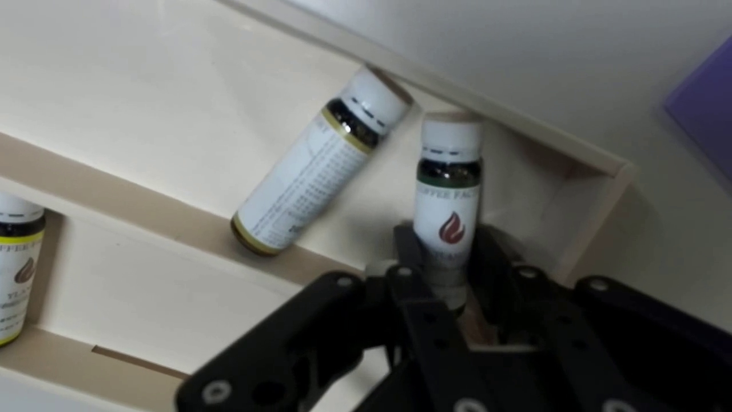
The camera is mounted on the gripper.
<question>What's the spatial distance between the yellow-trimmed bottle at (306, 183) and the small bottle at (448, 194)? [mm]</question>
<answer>Approximately 49 mm</answer>
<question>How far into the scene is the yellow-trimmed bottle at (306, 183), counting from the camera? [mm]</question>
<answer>Approximately 148 mm</answer>
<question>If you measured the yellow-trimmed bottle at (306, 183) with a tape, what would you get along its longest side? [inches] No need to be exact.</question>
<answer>Approximately 3 in</answer>
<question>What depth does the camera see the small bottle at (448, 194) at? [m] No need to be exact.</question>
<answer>Approximately 0.14 m</answer>
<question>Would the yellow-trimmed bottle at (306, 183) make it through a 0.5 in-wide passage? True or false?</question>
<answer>False</answer>
